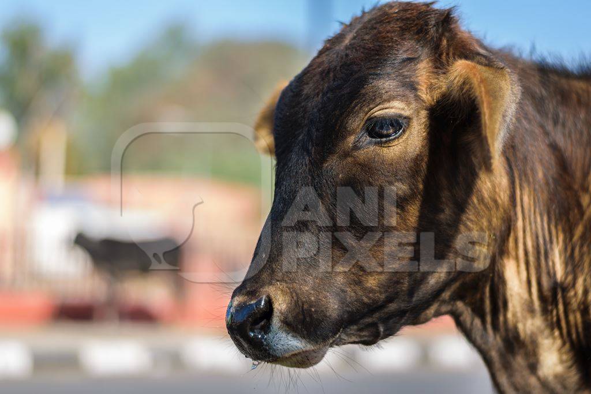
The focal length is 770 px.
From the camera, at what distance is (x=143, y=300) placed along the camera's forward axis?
50.5ft

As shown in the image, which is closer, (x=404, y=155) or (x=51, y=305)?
(x=404, y=155)

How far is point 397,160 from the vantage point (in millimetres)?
2623

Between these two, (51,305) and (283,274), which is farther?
(51,305)

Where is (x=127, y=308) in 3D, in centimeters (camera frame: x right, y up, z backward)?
(-324, -217, -1489)

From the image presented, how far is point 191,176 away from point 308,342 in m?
46.8

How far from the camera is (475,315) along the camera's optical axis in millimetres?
2889

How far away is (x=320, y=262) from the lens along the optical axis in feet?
8.52

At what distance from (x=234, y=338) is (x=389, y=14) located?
134 cm

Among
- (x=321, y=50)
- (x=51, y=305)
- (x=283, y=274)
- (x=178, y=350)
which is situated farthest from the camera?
(x=51, y=305)

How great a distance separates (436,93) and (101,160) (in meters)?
68.4

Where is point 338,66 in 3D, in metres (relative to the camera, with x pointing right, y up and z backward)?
(0.16, 0.47, -2.78)

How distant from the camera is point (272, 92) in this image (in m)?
3.66

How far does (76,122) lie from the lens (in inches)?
2574

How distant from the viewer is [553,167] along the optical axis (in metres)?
2.84

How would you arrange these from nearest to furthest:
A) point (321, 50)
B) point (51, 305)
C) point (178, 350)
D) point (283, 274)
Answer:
point (283, 274) < point (321, 50) < point (178, 350) < point (51, 305)

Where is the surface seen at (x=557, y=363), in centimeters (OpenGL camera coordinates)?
(94, -60, -277)

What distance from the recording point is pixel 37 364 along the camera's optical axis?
10859mm

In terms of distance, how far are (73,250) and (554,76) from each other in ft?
46.1

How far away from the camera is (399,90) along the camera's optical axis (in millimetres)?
2670

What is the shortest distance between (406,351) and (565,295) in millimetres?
10110

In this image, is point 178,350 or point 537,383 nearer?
point 537,383

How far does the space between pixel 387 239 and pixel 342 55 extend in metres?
0.70
